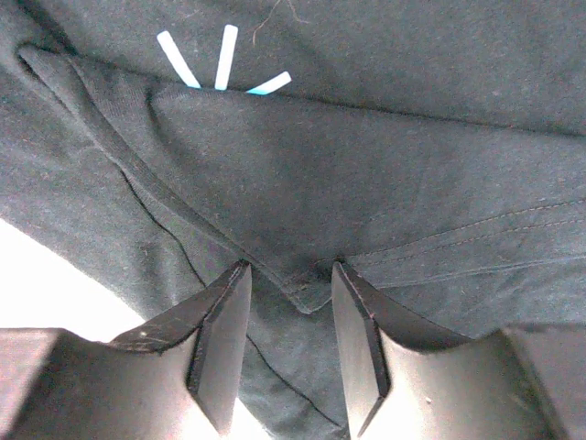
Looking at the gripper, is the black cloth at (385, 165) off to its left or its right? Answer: Right.
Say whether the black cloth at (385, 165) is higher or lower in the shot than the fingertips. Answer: Higher.
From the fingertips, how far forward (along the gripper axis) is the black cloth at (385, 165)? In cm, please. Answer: 1.1 cm.
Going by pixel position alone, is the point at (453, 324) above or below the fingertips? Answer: Below.
